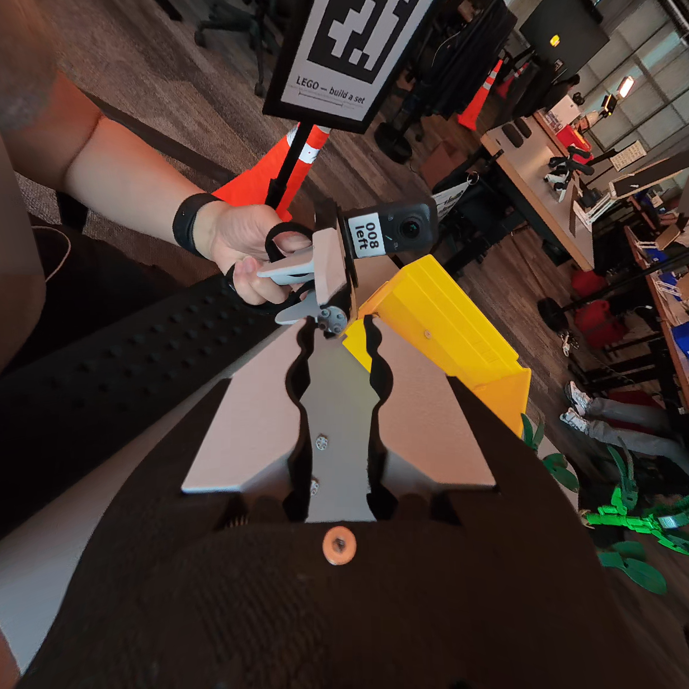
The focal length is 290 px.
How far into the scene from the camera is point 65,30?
4.127ft

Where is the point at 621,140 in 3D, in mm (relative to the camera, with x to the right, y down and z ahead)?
(4670, -3443, 4870)

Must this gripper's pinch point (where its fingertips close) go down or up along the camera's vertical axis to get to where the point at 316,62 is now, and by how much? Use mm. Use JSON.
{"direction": "up", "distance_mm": 428}

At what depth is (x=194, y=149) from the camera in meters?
1.377

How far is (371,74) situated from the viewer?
0.514 metres

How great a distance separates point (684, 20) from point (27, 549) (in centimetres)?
770.7

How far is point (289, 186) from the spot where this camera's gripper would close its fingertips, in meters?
1.185

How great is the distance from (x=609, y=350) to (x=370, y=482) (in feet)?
14.209

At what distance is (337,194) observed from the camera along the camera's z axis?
1852 millimetres

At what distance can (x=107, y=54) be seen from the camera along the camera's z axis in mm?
1328

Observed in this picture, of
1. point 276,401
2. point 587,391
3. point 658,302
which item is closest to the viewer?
point 276,401

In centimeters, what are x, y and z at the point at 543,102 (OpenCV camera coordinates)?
(220.0, -268.1, 320.2)

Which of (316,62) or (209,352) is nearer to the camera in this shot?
(209,352)

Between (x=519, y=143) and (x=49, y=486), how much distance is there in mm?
1977

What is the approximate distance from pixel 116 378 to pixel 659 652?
3.090m

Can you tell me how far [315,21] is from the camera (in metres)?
0.401

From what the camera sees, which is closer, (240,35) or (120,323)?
(120,323)

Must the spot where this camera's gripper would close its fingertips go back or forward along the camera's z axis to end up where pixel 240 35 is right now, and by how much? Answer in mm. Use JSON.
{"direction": "forward", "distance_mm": 1819}

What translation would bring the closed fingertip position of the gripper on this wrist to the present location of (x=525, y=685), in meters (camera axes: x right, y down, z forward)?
(0.025, 0.057, -0.116)

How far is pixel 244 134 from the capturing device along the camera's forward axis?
5.249 feet

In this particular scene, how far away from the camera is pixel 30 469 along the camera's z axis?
0.215 meters

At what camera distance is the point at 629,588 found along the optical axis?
1.811 metres

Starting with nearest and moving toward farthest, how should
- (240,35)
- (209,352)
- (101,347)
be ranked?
(101,347) → (209,352) → (240,35)

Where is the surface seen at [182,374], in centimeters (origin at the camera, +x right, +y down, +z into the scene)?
(-16.6, 3.1, 29.5)

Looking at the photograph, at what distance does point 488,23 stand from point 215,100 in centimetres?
207.4

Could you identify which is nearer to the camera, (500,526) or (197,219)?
(500,526)

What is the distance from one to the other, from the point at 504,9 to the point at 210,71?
215.3 centimetres
